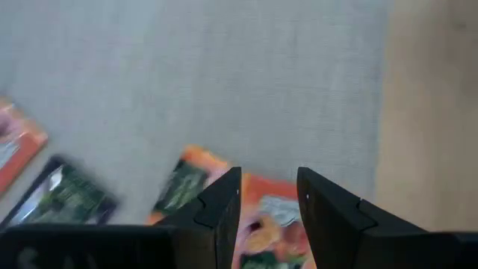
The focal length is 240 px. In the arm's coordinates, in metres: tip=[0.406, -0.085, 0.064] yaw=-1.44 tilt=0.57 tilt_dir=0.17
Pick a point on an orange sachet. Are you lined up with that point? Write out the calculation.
Orange sachet: at (272, 217)
Going straight down, the gripper lands at: (257, 184)
Gap right in the image: about 0.012 m
Gap up in the image: about -0.025 m
Image right, in the arm's axes = (cos(yaw), sin(yaw)) = (cos(-1.44), sin(-1.44)) = (0.130, -0.991)
Image up, in the arm's axes = (-sin(yaw), cos(yaw)) = (0.991, 0.130)
Move = gap right * image right + gap up * image up = 0.012 * (0.130, -0.991) + (-0.025) * (0.991, 0.130) = (-0.023, -0.015) m
Target = tip + move = (0.406, -0.085) + (-0.023, -0.015) = (0.383, -0.100) m
Distance to move = sqrt((-0.023)^2 + (-0.015)^2) = 0.027 m
Lined up (within 0.02 m)? 0.027 >= 0.02, so no
